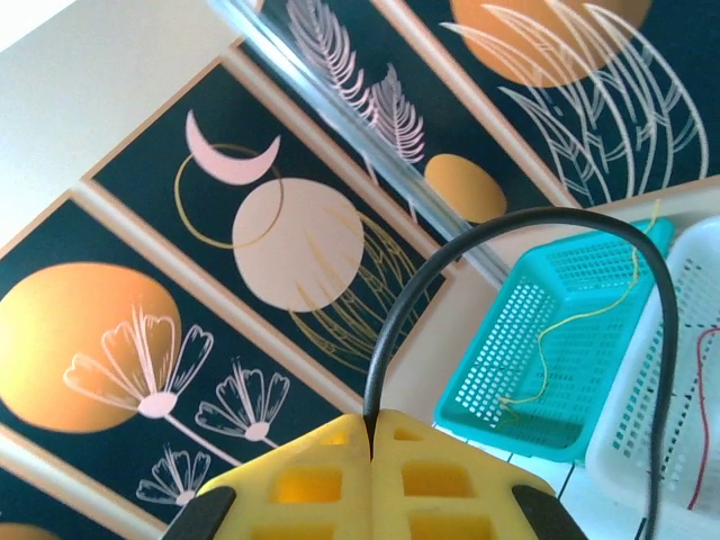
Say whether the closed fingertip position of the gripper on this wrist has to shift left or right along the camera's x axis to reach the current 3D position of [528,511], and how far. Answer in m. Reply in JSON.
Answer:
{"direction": "right", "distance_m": 0.020}

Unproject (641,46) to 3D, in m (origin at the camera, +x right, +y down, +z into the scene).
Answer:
(0.306, -0.248, 0.478)

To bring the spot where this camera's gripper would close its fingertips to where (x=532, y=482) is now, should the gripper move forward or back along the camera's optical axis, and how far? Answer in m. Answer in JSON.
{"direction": "back", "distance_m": 0.029}

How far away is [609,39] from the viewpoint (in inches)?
19.35

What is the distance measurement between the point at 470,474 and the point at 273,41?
89.2cm

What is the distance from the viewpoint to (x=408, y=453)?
0.072 meters

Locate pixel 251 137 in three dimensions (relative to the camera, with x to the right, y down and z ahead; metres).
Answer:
(-0.198, -0.250, 0.809)

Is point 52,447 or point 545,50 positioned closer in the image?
point 545,50

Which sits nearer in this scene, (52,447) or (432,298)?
(52,447)

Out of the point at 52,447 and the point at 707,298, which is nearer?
the point at 707,298

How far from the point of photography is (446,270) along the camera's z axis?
0.957 m

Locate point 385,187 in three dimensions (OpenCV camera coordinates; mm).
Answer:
(52, -179, 910)

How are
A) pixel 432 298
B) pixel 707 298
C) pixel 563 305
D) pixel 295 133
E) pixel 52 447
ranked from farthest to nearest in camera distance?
pixel 432 298, pixel 295 133, pixel 563 305, pixel 52 447, pixel 707 298

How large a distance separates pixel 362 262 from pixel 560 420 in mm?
445

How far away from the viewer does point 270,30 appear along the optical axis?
804 millimetres

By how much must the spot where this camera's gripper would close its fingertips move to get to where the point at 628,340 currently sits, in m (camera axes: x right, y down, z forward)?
(0.293, 0.038, 0.391)

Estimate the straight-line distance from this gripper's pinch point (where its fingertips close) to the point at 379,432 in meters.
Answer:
0.015

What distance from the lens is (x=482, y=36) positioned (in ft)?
1.906

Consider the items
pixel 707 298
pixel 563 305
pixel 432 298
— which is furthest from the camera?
pixel 432 298

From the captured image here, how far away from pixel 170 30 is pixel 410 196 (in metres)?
0.530

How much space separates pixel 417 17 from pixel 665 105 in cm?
33.4

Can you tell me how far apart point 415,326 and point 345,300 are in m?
0.161

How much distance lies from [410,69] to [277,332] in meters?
0.496

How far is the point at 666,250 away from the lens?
547mm

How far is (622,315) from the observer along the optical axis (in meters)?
0.648

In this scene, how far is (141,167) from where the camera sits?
731 millimetres

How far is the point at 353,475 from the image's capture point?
6.6 centimetres
